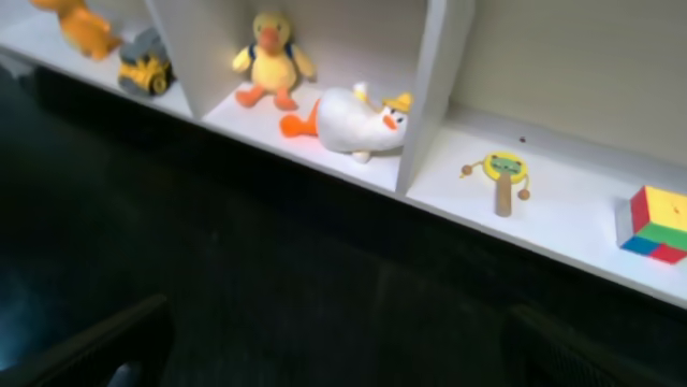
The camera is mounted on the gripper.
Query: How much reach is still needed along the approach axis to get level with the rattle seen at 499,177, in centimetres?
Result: 31.5 centimetres
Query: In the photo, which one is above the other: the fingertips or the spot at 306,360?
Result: The fingertips
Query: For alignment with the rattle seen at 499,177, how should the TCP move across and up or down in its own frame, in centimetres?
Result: 18.5 centimetres right and 10.7 centimetres down
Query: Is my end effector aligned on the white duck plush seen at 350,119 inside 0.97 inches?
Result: No
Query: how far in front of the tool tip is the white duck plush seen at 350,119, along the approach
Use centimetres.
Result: 33.1 centimetres
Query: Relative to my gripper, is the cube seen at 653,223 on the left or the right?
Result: Right
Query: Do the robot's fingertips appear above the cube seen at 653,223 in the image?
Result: No
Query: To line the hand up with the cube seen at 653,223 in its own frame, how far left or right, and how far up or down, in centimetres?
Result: 29.6 centimetres right and 10.7 centimetres down
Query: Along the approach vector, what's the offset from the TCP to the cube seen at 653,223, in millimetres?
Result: 216 millimetres
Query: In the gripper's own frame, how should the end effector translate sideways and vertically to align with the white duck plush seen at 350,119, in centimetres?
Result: 0.4 centimetres right and 4.2 centimetres down
